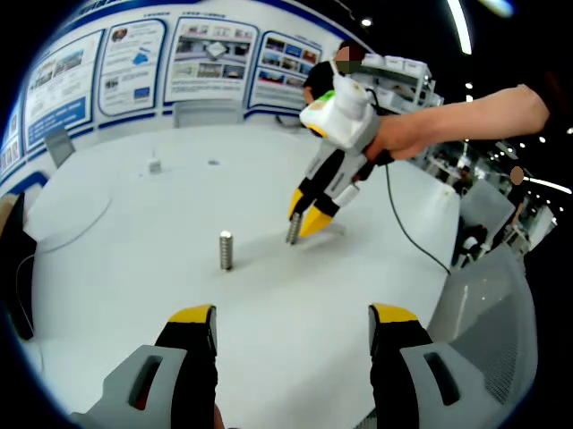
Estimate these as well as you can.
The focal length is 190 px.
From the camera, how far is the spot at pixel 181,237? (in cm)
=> The spot at pixel 181,237 lies at roughly 25.0 cm from the camera.
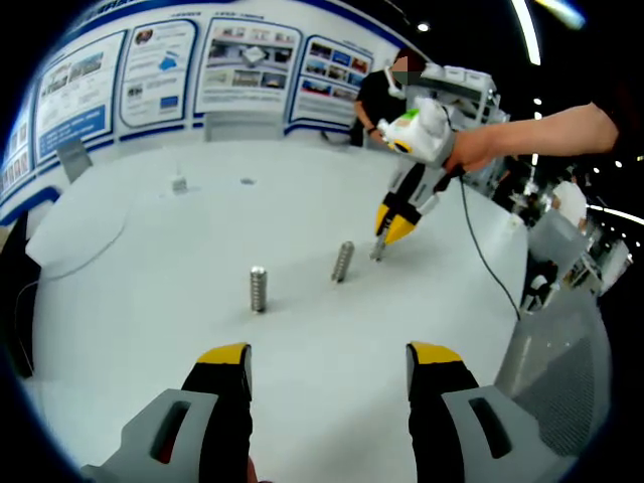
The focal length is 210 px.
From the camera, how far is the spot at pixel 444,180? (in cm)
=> The spot at pixel 444,180 lies at roughly 23.7 cm from the camera.
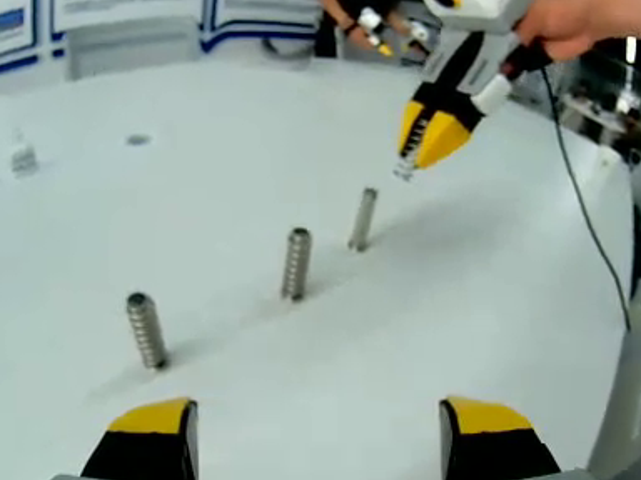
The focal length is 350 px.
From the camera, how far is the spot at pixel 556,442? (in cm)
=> The spot at pixel 556,442 lies at roughly 17.2 cm from the camera.
